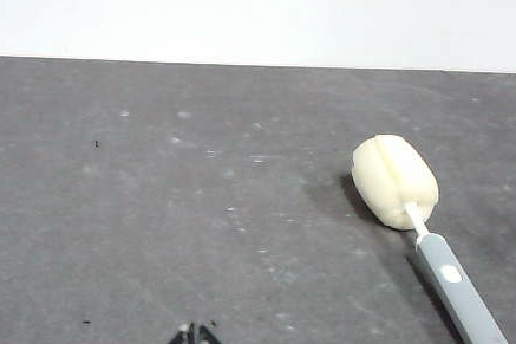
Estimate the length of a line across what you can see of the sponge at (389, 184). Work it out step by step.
True size ≈ 5.2 cm
Edges: (366, 202), (423, 159)
Size in the image = √((423 - 366)² + (202 - 159)²) = 71 px
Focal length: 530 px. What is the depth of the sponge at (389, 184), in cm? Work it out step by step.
Depth = focal length · true size / size in the image = 530 · 5.2 / 71 = 38.8 cm
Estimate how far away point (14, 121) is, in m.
0.537
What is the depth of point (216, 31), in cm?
72.3
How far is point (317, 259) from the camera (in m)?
0.376
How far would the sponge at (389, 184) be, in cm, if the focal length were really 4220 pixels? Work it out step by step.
Depth = focal length · true size / size in the image = 4220 · 5.2 / 71 = 309.1 cm
